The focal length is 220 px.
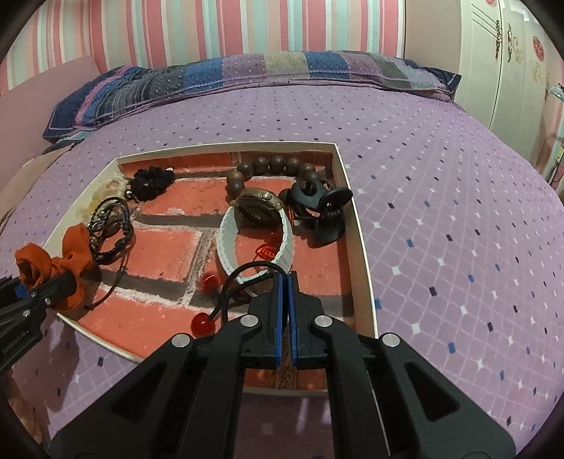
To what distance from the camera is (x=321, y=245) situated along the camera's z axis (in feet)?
0.574

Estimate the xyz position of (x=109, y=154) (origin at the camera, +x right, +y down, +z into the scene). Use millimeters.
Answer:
(-410, -169, 380)

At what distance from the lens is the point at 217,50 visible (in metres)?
1.020

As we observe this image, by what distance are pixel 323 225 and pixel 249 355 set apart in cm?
12.1

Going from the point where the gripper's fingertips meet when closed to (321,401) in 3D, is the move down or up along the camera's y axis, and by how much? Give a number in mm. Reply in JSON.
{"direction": "down", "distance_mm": 65}

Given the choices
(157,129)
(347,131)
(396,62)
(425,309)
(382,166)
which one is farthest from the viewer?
(396,62)

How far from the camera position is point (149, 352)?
0.363 feet

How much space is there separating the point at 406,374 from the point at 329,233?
0.431 ft

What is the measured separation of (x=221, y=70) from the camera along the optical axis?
2.141 feet

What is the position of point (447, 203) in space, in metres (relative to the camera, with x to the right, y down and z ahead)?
(0.200, -0.025, 0.207)

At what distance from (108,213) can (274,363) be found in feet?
0.765

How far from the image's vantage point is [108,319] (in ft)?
0.407

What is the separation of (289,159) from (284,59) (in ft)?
2.299

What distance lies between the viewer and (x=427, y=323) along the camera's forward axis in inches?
4.70

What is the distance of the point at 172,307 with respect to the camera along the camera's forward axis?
0.452 ft

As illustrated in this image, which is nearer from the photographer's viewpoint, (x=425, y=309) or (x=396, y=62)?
(x=425, y=309)

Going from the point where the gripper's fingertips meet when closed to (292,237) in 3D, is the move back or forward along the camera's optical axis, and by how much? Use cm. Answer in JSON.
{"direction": "forward", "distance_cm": 2.3}

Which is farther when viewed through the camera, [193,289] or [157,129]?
[157,129]

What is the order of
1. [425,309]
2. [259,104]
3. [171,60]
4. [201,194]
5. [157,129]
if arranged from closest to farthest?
[425,309] → [201,194] → [157,129] → [259,104] → [171,60]

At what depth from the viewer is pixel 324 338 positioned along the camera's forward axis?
70 millimetres

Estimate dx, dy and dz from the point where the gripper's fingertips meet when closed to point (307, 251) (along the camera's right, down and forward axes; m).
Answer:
(0.020, -0.016, 0.042)

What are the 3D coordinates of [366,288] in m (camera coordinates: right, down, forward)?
(0.048, 0.036, 0.113)

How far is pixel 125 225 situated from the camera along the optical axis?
0.179 meters

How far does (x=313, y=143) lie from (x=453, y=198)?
19.5 cm

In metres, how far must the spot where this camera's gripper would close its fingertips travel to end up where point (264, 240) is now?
0.057

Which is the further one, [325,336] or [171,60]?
[171,60]

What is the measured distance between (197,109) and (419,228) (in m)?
0.596
